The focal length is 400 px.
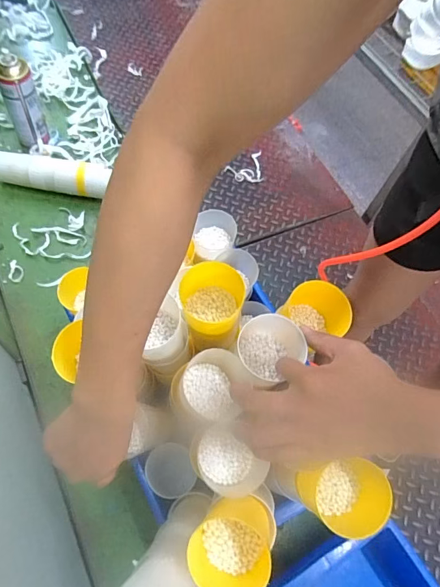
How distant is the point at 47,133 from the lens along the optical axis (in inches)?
33.73

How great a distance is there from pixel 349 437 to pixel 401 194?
40.2 centimetres

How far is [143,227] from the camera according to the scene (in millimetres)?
257

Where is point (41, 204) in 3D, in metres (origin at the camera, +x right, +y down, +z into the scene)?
(-0.363, -0.176, 0.796)

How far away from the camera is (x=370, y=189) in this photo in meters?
2.110

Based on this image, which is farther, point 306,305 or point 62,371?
point 306,305

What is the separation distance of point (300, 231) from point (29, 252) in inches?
34.55

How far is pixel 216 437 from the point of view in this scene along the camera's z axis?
374 millimetres

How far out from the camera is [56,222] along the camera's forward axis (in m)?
0.763

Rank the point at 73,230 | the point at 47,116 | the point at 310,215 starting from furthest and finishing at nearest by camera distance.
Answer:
the point at 310,215 > the point at 47,116 > the point at 73,230

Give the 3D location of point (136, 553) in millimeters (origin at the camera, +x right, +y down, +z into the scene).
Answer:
(-114, 356, 496)

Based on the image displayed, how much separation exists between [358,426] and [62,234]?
64.3 cm

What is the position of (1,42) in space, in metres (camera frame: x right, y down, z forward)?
(-0.539, -0.608, 1.003)

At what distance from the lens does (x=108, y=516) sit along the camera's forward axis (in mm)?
513

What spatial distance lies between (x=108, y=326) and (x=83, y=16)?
1944 millimetres

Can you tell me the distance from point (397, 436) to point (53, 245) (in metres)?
0.658

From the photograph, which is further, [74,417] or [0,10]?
[0,10]

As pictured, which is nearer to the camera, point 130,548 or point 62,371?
point 62,371

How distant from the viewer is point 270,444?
315 millimetres

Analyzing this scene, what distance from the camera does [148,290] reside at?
0.274 m

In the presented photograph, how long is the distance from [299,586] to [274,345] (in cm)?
27.4

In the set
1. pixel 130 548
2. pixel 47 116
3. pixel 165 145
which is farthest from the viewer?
pixel 47 116

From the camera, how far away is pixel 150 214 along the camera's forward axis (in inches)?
10.09
